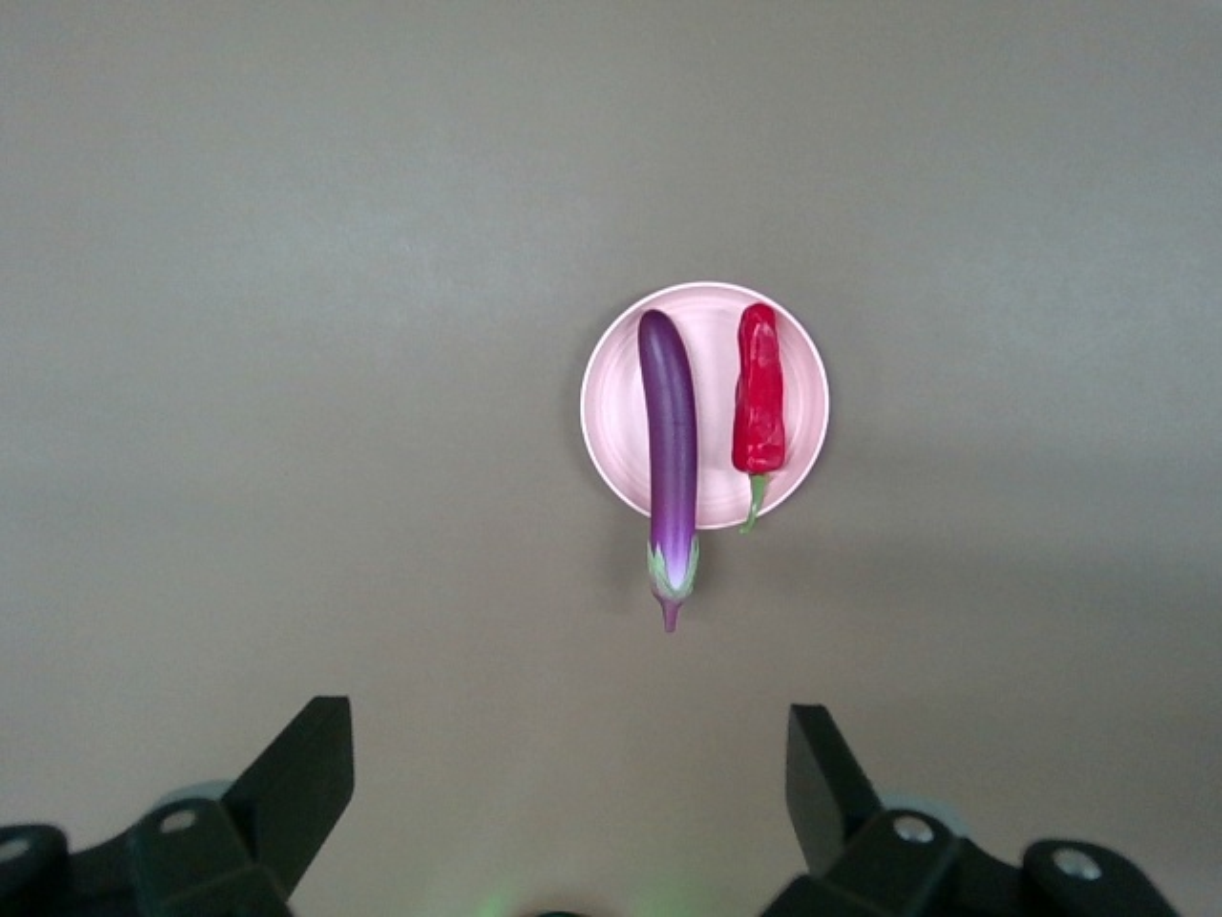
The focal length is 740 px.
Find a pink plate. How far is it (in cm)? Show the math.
Location: (707, 310)
Opposite edges: (704, 283), (704, 528)
Size in pixels = 528 − 283 = 245 px
Actual size ≈ 19.8 cm
Depth = focal length × actual size ÷ size in pixels = 740 × 19.8 ÷ 245 = 59.8 cm
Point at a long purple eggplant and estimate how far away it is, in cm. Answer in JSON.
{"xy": [663, 354], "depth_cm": 56.8}
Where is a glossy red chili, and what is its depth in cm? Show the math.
Location: (757, 453)
Opposite edges: (758, 304), (758, 511)
Size in pixels = 511 − 304 = 207 px
Actual size ≈ 16.4 cm
Depth = focal length × actual size ÷ size in pixels = 740 × 16.4 ÷ 207 = 58.6 cm
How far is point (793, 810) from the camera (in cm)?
14.4
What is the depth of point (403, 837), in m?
0.700
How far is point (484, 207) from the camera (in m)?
0.599
